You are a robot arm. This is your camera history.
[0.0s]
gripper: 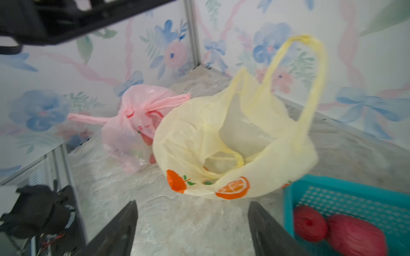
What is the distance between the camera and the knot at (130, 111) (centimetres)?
41.3 cm
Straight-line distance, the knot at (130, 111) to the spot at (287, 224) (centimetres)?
44.3 cm
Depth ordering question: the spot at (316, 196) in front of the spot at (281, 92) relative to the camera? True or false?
true
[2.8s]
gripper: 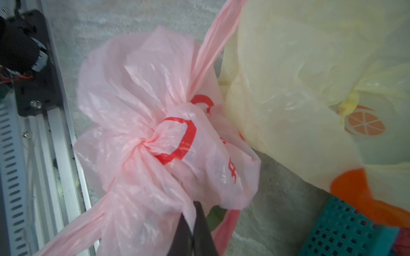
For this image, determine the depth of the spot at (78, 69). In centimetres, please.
26.2 cm
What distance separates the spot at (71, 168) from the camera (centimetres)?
23.6 cm
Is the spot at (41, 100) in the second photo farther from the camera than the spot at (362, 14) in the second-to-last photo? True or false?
false
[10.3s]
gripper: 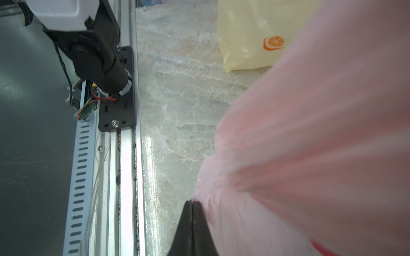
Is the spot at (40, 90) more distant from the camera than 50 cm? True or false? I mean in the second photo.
false
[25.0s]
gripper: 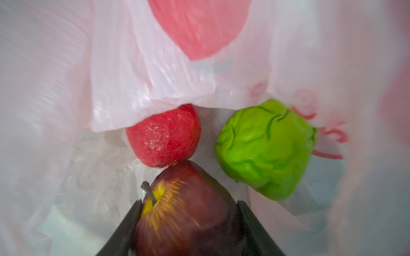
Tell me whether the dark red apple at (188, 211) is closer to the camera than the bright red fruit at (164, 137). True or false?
true
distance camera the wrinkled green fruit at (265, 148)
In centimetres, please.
9.6 cm
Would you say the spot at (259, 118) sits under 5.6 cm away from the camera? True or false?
false
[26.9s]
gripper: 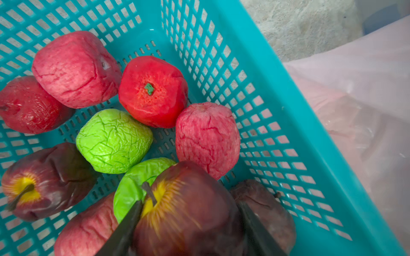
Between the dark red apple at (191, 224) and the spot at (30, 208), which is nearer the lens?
the dark red apple at (191, 224)
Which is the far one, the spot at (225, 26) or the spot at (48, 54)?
the spot at (48, 54)
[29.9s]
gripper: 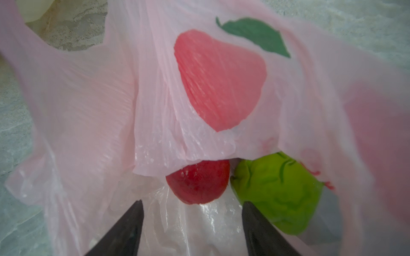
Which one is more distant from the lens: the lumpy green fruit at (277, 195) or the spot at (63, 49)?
the spot at (63, 49)
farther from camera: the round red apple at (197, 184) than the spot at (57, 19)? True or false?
false
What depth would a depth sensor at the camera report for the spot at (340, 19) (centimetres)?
19.6 cm
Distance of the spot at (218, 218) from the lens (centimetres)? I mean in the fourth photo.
7.1 cm
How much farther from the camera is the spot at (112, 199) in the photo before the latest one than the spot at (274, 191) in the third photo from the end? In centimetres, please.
4.0 cm
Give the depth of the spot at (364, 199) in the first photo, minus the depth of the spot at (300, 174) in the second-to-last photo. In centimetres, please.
15.7 cm
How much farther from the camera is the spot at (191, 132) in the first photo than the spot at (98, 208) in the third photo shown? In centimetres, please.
10.8 cm
